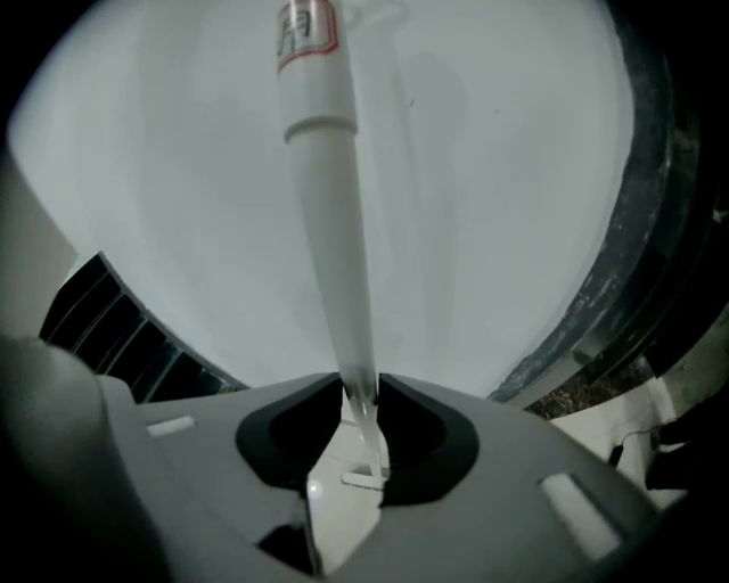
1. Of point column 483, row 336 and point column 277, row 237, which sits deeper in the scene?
point column 483, row 336
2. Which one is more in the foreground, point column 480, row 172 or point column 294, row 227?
point column 480, row 172
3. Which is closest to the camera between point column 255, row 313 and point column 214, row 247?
point column 214, row 247
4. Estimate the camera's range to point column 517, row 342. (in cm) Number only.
15.5
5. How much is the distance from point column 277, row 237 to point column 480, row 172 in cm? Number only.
16.0
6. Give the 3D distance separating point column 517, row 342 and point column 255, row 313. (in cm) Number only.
31.4
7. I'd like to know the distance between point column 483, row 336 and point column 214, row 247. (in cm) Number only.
30.4
